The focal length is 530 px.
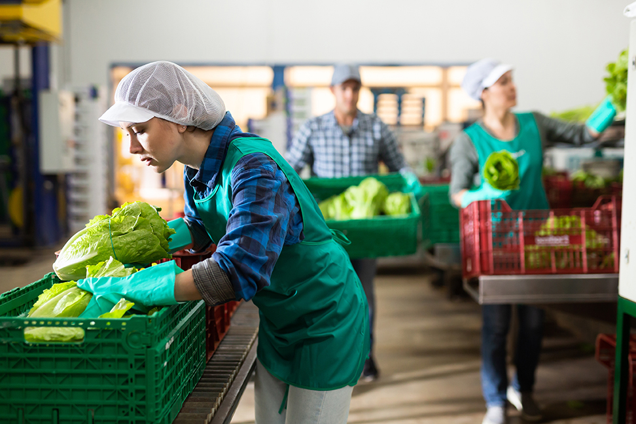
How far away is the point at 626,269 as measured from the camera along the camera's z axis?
5.92 ft

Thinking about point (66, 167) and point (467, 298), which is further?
point (66, 167)

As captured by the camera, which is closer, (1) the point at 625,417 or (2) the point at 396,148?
(1) the point at 625,417

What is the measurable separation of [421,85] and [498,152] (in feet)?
24.9

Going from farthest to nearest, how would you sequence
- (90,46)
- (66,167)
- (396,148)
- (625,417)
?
1. (90,46)
2. (66,167)
3. (396,148)
4. (625,417)

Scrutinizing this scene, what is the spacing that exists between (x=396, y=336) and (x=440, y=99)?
6629mm

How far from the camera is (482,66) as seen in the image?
286 centimetres

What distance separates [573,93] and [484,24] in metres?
2.02

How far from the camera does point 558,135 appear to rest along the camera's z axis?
2822 mm

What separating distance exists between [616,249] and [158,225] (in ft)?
6.60

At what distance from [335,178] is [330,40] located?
700cm

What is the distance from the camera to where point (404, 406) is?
3.09m

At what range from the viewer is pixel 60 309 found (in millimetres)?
1138

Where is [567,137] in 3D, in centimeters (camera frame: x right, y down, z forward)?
(132, -39, 282)

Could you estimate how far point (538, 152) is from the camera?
272 centimetres

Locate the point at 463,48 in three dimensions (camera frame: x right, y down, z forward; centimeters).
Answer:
(259, -290, 947)

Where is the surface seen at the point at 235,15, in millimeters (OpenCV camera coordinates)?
(-1439, -3447, 9344)

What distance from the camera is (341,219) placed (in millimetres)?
2729

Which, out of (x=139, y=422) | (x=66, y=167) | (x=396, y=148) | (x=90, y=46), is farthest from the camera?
(x=90, y=46)

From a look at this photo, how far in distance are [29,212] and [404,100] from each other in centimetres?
550

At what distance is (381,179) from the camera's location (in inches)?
120

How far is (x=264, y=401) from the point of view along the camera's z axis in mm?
1601

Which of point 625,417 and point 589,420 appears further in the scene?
point 589,420
